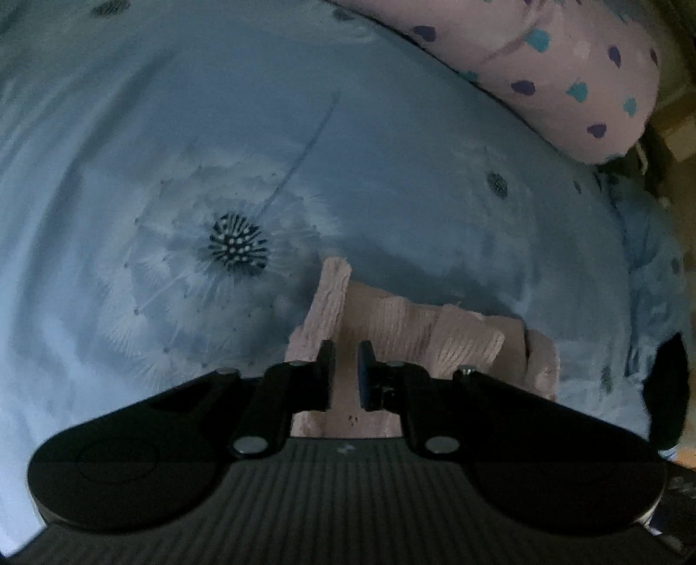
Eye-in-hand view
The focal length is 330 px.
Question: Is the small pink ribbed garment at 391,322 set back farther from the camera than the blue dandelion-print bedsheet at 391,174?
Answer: No

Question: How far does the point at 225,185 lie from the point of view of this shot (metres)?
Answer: 0.238

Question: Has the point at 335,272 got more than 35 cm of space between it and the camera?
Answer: No

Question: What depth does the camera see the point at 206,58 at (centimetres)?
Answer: 26.0

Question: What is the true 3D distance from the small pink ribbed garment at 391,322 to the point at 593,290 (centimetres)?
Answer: 46.3

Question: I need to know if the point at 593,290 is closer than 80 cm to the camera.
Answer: Yes

